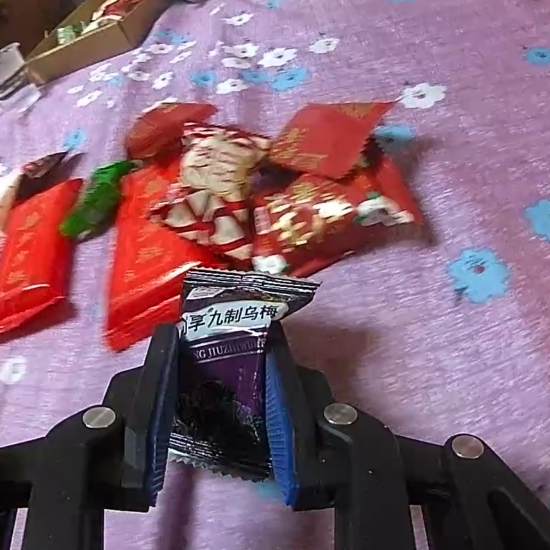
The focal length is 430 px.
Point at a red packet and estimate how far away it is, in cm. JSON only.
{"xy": [159, 130], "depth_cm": 21.9}
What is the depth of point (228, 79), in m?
0.280
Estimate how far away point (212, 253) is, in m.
0.166
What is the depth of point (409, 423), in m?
0.107
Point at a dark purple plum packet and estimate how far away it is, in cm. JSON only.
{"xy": [228, 310], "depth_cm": 11.7}
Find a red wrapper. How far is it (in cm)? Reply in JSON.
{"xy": [31, 275], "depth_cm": 21.2}
